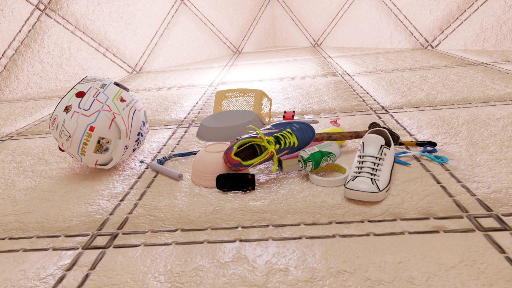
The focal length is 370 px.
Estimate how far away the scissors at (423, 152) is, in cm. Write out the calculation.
Opposite edges: (394, 160), (447, 158)
True size across the view ≈ 13.3 cm
Apparent size = √((447 - 394)² + (160 - 158)²) = 53 px
Depth = focal length × true size / apparent size = 370 × 13.3 / 53 = 92.8 cm
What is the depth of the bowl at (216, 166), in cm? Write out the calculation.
Opposite edges: (191, 178), (248, 172)
True size across the view ≈ 14.5 cm
Apparent size = √((248 - 191)² + (178 - 172)²) = 57 px
Depth = focal length × true size / apparent size = 370 × 14.5 / 57 = 94.1 cm
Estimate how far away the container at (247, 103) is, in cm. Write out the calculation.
Opposite edges: (214, 98), (271, 108)
True size across the view ≈ 19.4 cm
Apparent size = √((271 - 214)² + (108 - 98)²) = 58 px
Depth = focal length × true size / apparent size = 370 × 19.4 / 58 = 123.8 cm
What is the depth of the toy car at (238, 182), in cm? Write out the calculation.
Opposite edges: (215, 182), (255, 182)
True size across the view ≈ 9.1 cm
Apparent size = 255 - 215 = 40 px
Depth = focal length × true size / apparent size = 370 × 9.1 / 40 = 84.2 cm
